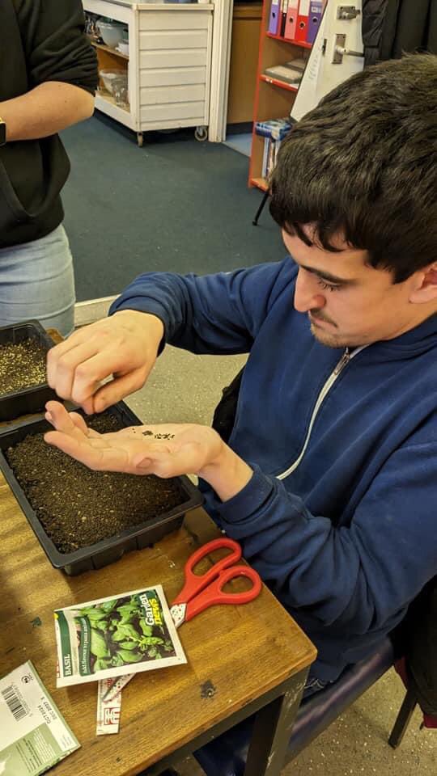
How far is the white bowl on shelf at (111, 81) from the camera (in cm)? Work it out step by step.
Opposite edges: (99, 83), (127, 83)
True size across the view: about 19.2 cm
Apparent size = 127 - 99 = 28 px
Focal length: about 620 px
Distance = focal length * true size / apparent size = 620 * 19.2 / 28 = 425.1 cm
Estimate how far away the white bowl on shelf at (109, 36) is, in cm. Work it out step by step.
Opposite edges: (110, 22), (110, 48)
True size across the view: about 17.4 cm
Apparent size = 48 - 22 = 26 px
Distance = focal length * true size / apparent size = 620 * 17.4 / 26 = 414.9 cm
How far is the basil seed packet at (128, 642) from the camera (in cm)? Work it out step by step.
Opposite edges: (56, 651), (175, 625)
True size across the view: about 11.9 cm
Apparent size = sqrt((175 - 56)^2 + (651 - 625)^2) = 122 px
Distance = focal length * true size / apparent size = 620 * 11.9 / 122 = 60.5 cm
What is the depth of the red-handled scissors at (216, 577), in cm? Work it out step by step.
Opposite edges: (170, 612), (261, 580)
True size across the view: about 10.4 cm
Apparent size = sqrt((261 - 170)^2 + (612 - 580)^2) = 96 px
Distance = focal length * true size / apparent size = 620 * 10.4 / 96 = 67.2 cm
